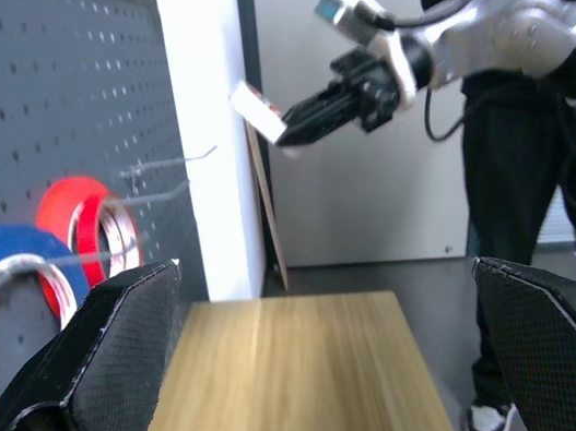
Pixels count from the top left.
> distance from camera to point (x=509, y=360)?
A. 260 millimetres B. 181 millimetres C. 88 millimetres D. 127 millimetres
C.
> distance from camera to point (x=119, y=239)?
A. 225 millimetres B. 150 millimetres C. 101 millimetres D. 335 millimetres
D.
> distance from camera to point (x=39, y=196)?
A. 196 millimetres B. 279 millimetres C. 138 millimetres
B.
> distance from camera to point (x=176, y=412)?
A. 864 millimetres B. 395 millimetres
B.
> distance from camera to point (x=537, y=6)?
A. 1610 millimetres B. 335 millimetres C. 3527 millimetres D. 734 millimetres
B.
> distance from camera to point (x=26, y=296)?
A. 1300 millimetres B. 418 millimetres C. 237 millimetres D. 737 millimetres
C.
